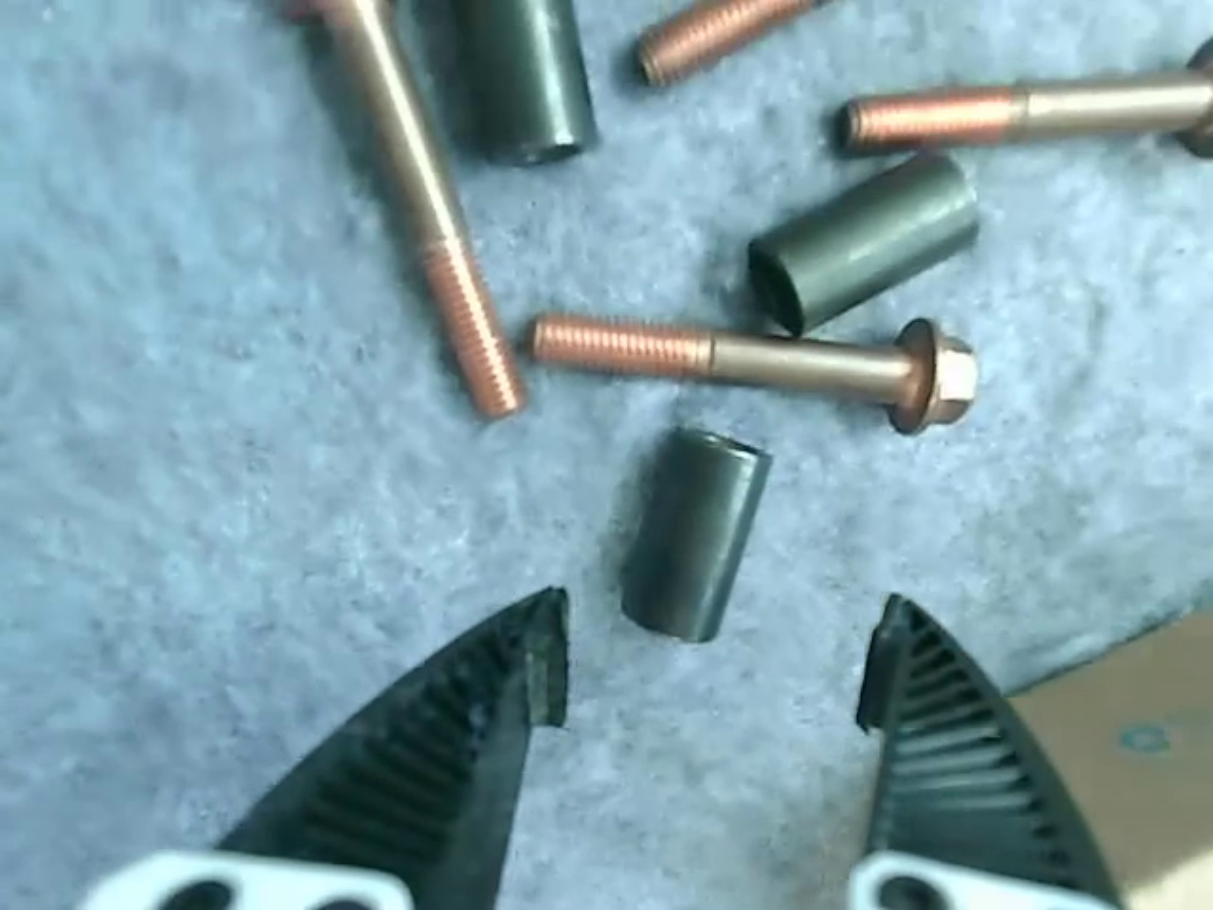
Is the short dark cylindrical metal sleeve near x=698, y=531's width under 35 mm?
Yes
Work out how long the short dark cylindrical metal sleeve near x=698, y=531 is.
35 mm
what is distance between the grey carpeted table near x=190, y=474 and the copper-coloured flanged bolt near x=759, y=353
95 mm
Distance of the copper-coloured flanged bolt near x=759, y=353 from the lens?
143 mm
